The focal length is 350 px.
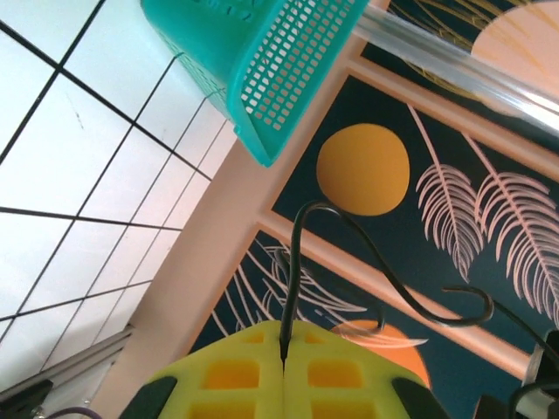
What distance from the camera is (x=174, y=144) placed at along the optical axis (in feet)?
1.331

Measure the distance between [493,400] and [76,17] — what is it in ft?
1.067

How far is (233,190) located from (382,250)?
30.0 cm

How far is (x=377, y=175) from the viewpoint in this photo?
2.150ft

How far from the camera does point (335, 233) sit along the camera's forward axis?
25.54 inches

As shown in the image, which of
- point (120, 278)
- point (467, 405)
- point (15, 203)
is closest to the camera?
point (15, 203)

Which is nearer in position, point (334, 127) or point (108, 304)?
point (108, 304)

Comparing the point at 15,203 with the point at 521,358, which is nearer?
the point at 15,203

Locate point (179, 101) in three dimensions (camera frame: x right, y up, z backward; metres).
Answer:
(-0.104, 0.117, -0.366)

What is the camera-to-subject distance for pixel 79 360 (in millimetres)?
480

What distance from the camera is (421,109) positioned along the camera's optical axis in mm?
661

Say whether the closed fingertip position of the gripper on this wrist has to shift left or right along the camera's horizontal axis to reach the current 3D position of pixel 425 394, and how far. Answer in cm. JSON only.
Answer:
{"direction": "right", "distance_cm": 2.4}

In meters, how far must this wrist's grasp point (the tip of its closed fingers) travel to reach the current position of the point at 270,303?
0.564

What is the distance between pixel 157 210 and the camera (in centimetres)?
46.4

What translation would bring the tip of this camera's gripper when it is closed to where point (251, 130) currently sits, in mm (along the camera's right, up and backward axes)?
(-22, 99, -185)

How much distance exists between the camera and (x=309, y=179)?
66.0 centimetres

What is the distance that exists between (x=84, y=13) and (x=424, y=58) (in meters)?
0.620

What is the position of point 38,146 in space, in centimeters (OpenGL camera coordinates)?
(-16.1, 4.4, -23.0)

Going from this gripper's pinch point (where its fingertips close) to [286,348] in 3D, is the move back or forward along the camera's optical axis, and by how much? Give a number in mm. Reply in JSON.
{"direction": "back", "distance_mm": 19}

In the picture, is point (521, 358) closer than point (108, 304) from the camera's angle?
No

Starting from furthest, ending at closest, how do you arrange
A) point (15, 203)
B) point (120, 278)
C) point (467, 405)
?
point (467, 405) > point (120, 278) > point (15, 203)

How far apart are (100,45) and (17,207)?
0.127 meters

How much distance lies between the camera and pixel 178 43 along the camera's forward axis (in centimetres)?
23.8

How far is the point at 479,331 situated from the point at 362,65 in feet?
1.775

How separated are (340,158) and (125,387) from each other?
58.8 centimetres

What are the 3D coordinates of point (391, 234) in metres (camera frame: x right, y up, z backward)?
(0.212, -0.043, -0.643)

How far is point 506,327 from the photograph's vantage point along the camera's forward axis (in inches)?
24.12
